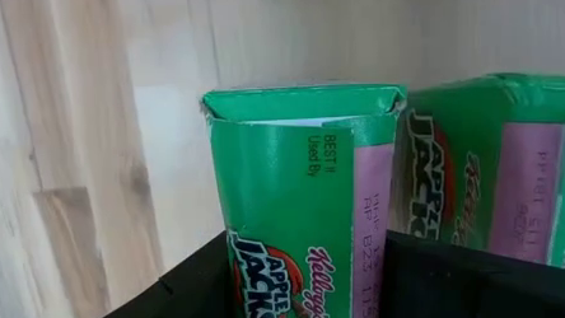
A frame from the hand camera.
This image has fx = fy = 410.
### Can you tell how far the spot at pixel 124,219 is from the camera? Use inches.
It's roughly 10.8 inches from the lens.

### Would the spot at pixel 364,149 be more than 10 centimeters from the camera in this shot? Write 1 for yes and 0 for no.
0

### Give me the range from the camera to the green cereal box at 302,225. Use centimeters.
Looks like 7.7 centimeters.

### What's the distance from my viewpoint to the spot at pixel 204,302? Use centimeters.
About 6.6 centimeters from the camera.

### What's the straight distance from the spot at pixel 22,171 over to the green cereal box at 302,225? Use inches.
My estimate is 10.4 inches.

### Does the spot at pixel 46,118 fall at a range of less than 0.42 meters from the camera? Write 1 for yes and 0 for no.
1

